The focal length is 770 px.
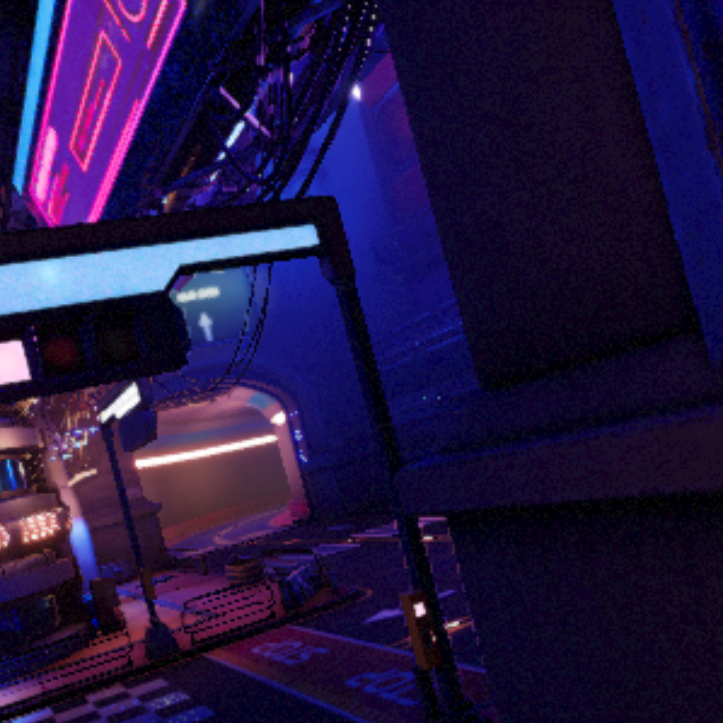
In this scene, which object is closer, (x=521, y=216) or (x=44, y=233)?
(x=521, y=216)

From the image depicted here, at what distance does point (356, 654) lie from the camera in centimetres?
1670

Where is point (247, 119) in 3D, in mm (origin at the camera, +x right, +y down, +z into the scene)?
(-2175, -4314, 14596)

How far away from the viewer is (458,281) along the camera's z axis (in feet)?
25.1

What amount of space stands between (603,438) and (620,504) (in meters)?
0.54

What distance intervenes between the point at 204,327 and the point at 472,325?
4323cm

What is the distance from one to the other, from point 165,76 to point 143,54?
0.67 m

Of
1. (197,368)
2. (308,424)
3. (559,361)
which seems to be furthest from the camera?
(308,424)

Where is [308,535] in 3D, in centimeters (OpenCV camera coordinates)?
(-337, 1067, 4588)

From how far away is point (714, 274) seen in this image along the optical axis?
518cm

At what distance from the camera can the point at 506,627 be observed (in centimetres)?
711

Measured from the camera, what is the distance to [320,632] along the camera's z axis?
19589mm

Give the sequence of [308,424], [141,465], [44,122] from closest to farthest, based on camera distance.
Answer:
[44,122], [308,424], [141,465]

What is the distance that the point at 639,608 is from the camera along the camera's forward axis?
580 centimetres

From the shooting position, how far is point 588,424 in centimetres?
596

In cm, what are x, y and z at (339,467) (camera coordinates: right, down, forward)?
(-170, 737, 5191)

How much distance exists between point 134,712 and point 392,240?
132 ft

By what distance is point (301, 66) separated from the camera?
15.8 metres

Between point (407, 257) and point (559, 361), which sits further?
point (407, 257)

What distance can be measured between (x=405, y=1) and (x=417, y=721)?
995 cm

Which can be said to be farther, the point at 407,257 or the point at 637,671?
the point at 407,257

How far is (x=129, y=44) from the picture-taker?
1439 centimetres

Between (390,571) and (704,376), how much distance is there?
22.4 metres
